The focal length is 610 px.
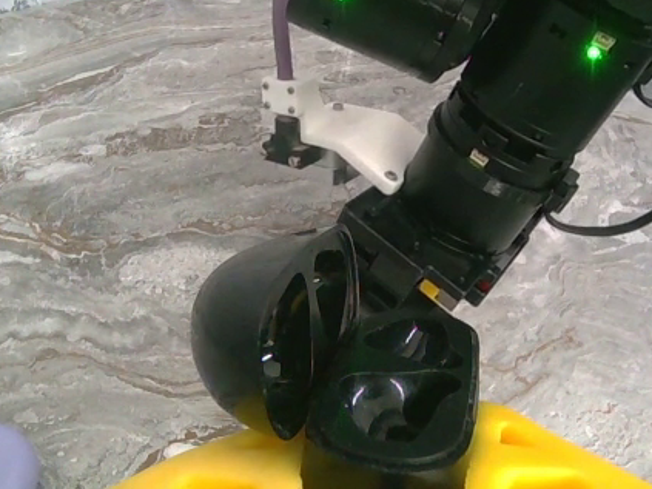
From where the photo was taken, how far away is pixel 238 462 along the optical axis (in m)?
0.07

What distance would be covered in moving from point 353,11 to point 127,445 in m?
0.22

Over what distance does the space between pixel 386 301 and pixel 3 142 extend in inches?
12.02

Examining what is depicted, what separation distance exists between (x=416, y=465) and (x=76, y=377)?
0.28 metres

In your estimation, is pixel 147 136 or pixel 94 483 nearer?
pixel 94 483

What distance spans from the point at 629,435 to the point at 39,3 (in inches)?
23.81

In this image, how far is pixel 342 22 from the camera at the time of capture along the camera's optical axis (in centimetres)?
20.0

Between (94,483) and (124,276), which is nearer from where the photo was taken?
(94,483)

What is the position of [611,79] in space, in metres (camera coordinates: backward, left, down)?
(-0.196, -0.097, -0.056)

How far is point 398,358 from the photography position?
8.2cm

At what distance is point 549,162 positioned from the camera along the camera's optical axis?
22.0cm

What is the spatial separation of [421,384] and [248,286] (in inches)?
1.04

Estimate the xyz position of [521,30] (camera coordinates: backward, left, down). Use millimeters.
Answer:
(-199, -67, -73)

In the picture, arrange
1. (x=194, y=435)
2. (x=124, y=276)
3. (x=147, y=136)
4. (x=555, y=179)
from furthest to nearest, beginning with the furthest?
1. (x=147, y=136)
2. (x=124, y=276)
3. (x=194, y=435)
4. (x=555, y=179)

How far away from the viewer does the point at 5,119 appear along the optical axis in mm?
436

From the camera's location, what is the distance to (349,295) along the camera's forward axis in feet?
0.29

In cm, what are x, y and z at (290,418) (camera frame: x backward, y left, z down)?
(-7.4, 0.4, 2.1)

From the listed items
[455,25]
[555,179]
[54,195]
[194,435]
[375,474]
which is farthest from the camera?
[54,195]

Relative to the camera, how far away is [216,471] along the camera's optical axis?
0.07 metres

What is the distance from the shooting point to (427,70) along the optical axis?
20.9cm

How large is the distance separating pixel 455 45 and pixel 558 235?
28.5 centimetres

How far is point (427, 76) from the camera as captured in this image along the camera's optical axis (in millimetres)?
212

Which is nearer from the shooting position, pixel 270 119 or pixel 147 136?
pixel 270 119
